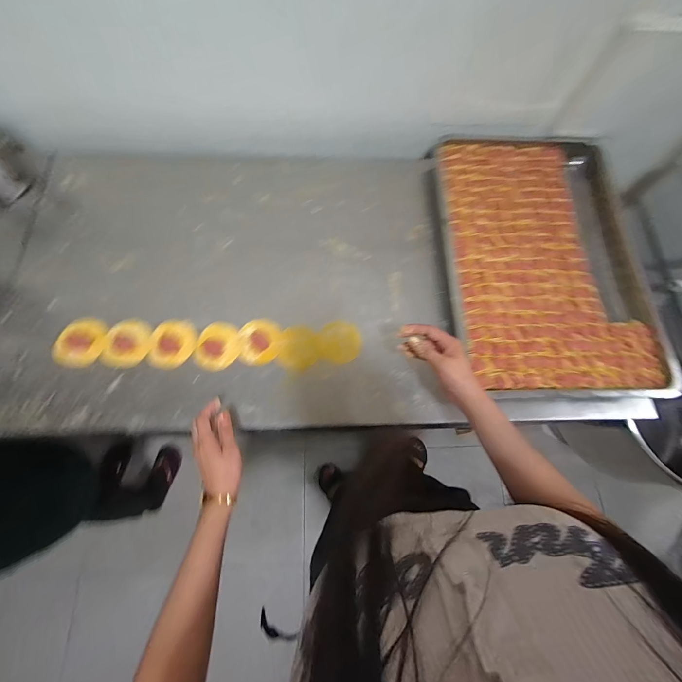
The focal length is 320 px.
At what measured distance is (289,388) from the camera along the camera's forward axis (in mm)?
590

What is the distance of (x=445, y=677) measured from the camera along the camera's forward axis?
16.1cm

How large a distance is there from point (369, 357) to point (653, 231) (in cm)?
74.7

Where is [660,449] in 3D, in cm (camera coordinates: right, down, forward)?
(99.1, 33.5, 99.4)

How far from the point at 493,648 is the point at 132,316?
27.04 inches

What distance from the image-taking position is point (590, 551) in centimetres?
21.0

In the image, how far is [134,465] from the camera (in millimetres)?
1215

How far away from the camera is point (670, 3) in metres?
0.811

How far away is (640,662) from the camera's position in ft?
0.507

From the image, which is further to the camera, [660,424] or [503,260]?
[660,424]

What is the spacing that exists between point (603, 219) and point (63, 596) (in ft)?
5.777

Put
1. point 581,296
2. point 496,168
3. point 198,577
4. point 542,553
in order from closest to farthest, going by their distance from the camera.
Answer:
point 542,553 → point 198,577 → point 581,296 → point 496,168

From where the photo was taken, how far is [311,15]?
641 mm

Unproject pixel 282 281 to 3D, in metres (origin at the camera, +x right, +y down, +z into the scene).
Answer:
(-0.116, -0.119, 0.643)

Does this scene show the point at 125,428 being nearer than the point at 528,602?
No

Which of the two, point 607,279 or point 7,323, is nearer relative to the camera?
point 7,323

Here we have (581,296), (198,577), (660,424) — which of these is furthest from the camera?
(660,424)

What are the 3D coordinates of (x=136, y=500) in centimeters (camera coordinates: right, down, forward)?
(-77.0, 60.1, 121.0)

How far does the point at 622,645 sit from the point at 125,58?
116.4 centimetres

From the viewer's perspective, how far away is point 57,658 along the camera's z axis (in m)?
0.987

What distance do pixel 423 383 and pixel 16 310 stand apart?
0.751 metres

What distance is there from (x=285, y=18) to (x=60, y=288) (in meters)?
0.688

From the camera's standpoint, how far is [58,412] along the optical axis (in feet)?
1.757
